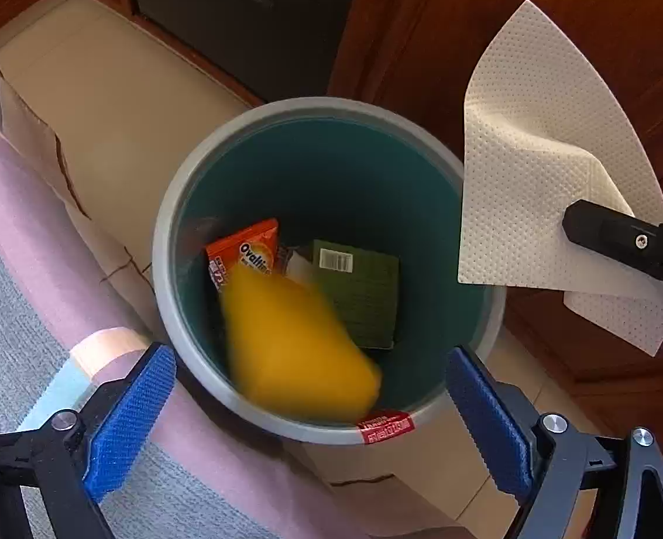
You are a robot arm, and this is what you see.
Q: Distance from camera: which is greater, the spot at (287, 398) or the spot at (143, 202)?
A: spot at (143, 202)
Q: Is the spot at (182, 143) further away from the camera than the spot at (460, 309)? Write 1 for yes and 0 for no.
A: 1
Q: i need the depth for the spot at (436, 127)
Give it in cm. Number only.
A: 40.5
